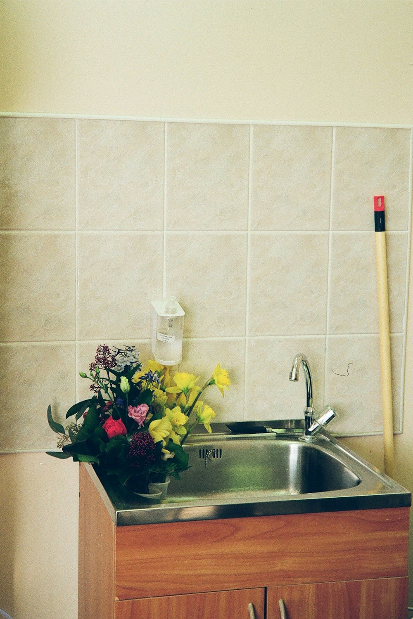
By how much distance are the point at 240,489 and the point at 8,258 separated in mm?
821

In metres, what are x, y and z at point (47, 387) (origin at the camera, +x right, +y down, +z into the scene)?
(-0.39, 0.19, 1.61)

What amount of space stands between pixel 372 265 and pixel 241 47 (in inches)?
25.9

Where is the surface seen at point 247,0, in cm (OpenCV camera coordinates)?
(10, -76, 161)

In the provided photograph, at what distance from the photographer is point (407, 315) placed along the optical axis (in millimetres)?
1781

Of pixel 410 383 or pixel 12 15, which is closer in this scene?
pixel 12 15

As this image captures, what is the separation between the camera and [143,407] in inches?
53.6

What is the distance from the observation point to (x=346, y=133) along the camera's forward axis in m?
1.70

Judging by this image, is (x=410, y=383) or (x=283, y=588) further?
(x=410, y=383)

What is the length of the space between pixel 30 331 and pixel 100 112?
1.82 ft

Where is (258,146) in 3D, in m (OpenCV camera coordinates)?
(0.13, -0.41, 1.66)

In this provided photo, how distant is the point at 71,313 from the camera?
5.28ft

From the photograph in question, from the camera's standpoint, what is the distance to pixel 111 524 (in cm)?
126

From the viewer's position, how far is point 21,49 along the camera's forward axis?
1523 millimetres

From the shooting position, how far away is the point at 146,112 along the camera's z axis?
1.59 m

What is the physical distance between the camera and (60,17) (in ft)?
5.02

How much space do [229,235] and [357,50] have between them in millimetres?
580

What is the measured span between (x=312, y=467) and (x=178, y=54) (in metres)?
1.08

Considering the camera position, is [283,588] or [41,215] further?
[41,215]

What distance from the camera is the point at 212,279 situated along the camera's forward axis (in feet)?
5.50

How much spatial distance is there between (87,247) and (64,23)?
0.53 metres
